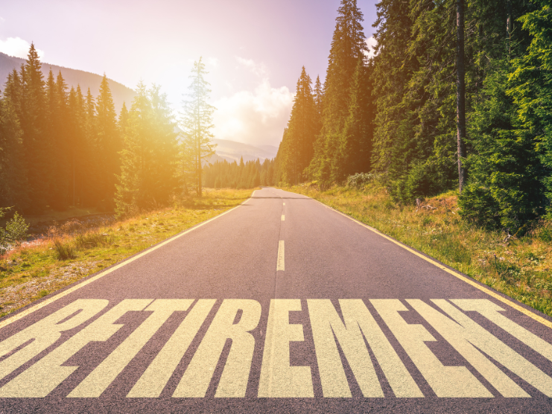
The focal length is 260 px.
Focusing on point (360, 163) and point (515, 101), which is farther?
point (360, 163)

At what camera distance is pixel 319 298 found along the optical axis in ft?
14.4

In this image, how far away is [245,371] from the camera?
2.66 m

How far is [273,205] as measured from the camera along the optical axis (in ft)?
71.2

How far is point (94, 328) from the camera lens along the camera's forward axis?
3485mm

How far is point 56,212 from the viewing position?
34.3m

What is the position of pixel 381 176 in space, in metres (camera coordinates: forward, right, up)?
(23.44, 9.39, 2.69)

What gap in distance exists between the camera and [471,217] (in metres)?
10.3

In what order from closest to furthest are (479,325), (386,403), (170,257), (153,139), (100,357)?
(386,403) → (100,357) → (479,325) → (170,257) → (153,139)

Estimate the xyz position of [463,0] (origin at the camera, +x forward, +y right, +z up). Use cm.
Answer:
(1281, 920, 1013)

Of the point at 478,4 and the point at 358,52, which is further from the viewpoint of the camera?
the point at 358,52

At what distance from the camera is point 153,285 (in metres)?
4.96

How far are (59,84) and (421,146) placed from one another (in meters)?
51.4

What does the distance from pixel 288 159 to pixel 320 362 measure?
62938mm

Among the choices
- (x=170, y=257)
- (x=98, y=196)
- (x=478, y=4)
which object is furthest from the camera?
(x=98, y=196)

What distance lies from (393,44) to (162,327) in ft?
85.1

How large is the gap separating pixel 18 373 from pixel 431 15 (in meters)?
20.1

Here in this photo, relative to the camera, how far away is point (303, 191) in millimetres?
44018

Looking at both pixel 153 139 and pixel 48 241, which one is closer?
pixel 48 241

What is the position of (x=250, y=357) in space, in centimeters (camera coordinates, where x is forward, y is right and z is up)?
(288, -28, -165)

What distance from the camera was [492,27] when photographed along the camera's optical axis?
537 inches

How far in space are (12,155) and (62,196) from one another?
31.7 ft

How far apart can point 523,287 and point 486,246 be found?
11.7 ft
